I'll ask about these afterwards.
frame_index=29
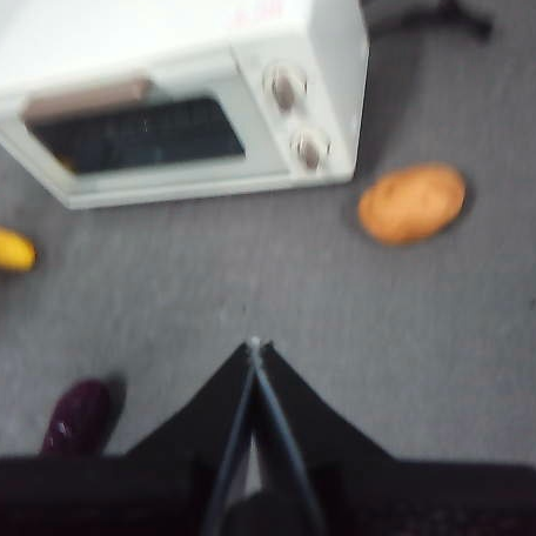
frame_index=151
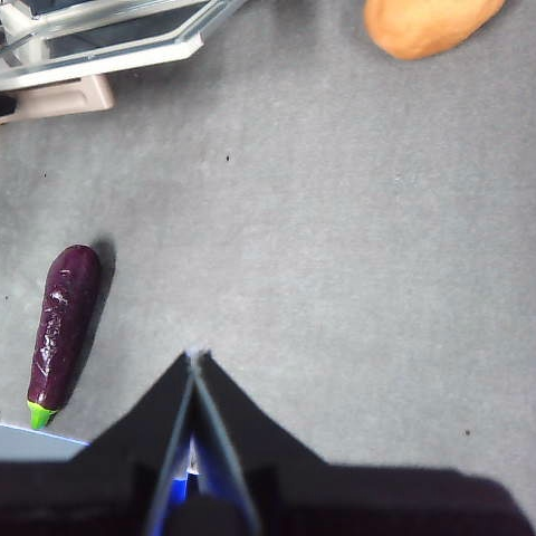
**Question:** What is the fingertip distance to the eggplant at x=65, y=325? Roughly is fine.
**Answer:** The fingertips are 13 inches from the eggplant at x=65, y=325.

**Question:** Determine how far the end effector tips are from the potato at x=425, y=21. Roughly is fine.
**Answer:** I'd put it at 12 inches.

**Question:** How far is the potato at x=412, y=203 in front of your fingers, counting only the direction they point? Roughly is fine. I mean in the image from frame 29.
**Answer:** Looks like 13 inches.

